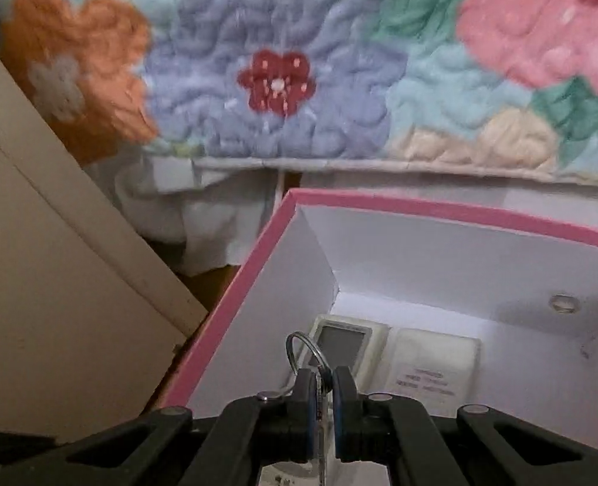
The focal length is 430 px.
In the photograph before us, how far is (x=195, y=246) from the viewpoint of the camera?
15.01 inches

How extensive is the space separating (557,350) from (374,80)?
206mm

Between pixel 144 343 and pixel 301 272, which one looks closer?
pixel 301 272

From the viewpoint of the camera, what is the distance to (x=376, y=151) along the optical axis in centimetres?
26.6

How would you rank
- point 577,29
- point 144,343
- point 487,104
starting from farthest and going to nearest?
point 144,343, point 487,104, point 577,29

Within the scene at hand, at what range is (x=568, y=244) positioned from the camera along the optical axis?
18.7 cm

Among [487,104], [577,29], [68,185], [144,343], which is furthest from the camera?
[144,343]

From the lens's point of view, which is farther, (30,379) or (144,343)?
(144,343)

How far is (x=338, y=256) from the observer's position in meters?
0.300

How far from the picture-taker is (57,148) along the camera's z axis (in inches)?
9.53

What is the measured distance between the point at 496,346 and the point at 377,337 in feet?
0.264

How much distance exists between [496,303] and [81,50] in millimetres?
320

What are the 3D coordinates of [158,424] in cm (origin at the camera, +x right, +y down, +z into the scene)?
(-2.9, 3.6, 8.1)

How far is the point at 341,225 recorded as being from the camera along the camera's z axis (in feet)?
0.894

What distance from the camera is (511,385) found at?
9.44 inches

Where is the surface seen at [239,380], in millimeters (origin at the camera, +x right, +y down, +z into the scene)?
(-36, 80, 246)

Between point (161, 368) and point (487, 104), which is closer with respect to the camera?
point (487, 104)

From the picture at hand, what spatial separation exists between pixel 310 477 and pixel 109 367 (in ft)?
0.567

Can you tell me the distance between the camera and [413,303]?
0.299 metres

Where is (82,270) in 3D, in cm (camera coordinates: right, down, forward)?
(-14.8, 1.7, 27.3)

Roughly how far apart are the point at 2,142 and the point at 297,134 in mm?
185

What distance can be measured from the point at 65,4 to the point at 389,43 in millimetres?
210

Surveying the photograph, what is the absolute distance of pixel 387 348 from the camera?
27.4 centimetres
